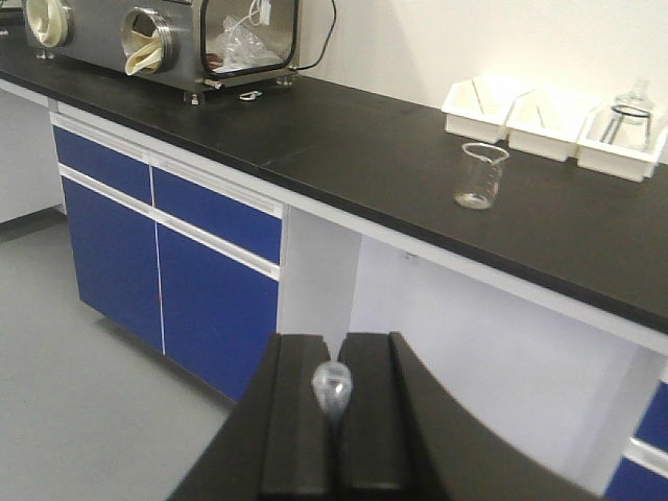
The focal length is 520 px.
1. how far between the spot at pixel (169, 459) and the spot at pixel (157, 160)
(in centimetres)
About 70.7 centimetres.
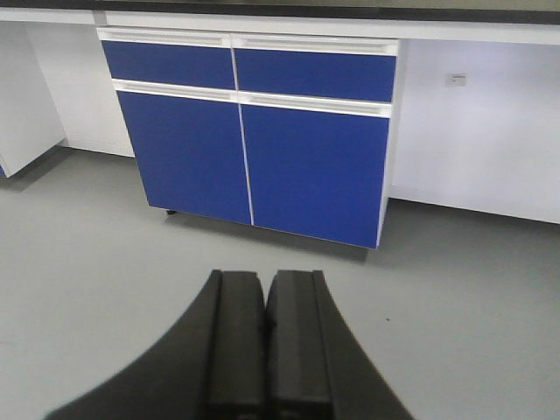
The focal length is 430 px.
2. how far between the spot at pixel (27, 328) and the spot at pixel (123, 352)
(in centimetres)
About 32.7 centimetres.
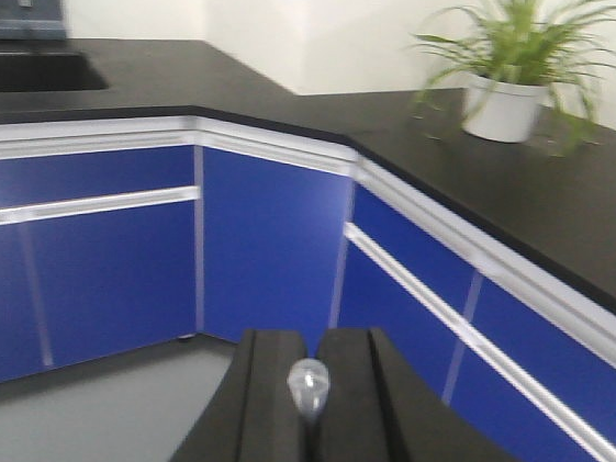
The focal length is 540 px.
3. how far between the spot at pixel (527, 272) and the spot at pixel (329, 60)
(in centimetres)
About 80.1 centimetres.
